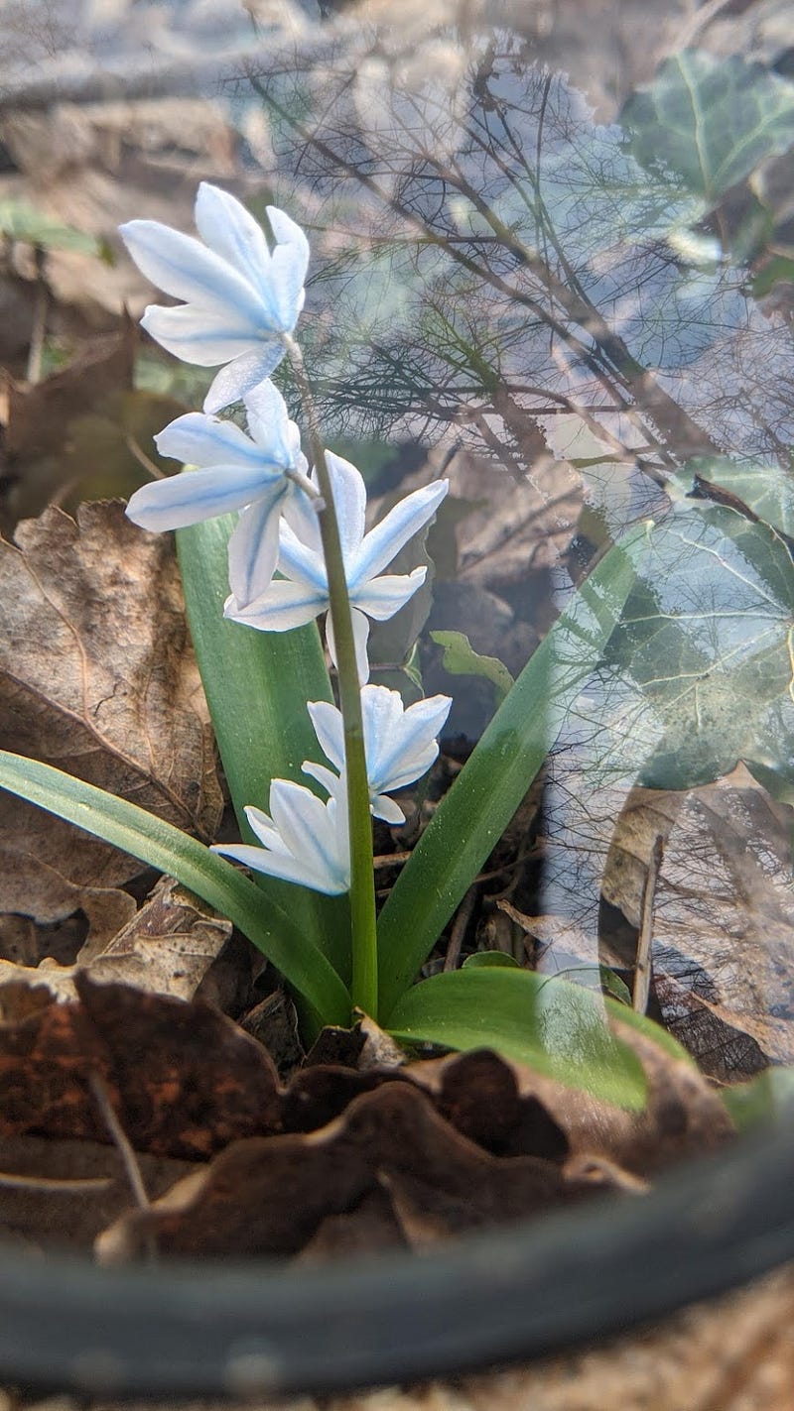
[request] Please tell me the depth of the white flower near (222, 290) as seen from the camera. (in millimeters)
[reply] 140 millimeters
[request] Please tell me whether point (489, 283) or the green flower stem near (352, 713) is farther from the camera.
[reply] Point (489, 283)
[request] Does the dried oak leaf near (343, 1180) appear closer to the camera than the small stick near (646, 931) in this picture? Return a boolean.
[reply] True
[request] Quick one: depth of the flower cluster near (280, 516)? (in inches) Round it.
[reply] 6 inches
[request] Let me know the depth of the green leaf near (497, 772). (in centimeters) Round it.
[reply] 19 centimeters
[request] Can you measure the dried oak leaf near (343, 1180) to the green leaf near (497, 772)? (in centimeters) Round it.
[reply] 8 centimeters
